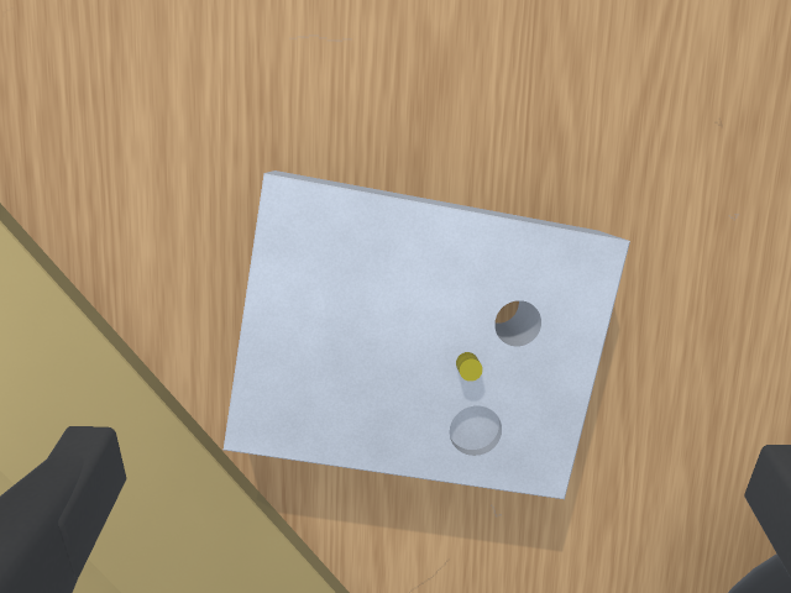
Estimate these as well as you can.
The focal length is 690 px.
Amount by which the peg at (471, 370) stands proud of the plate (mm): 8
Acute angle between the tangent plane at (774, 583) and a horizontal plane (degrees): 73
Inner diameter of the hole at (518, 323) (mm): 15
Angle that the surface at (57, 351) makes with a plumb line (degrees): 90
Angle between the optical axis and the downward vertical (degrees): 12
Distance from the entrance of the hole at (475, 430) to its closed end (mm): 5
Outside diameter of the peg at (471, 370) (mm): 7
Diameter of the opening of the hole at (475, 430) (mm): 18
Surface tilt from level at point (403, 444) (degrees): 0
